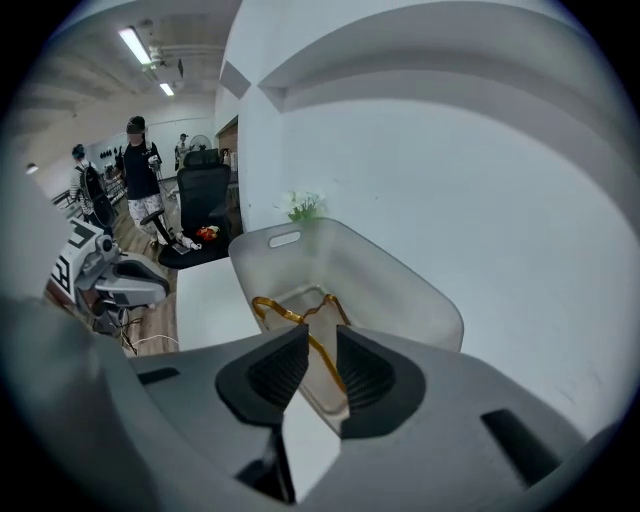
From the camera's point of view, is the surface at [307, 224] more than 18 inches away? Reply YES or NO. NO
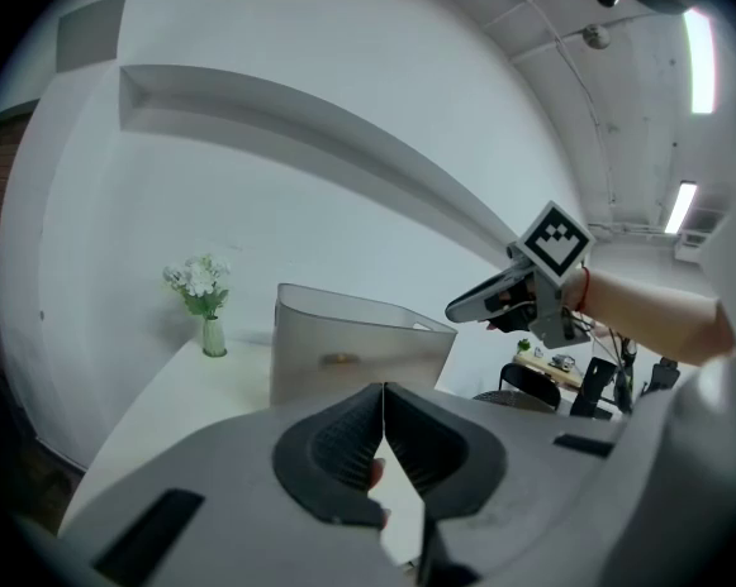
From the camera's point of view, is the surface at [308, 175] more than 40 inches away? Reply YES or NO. NO
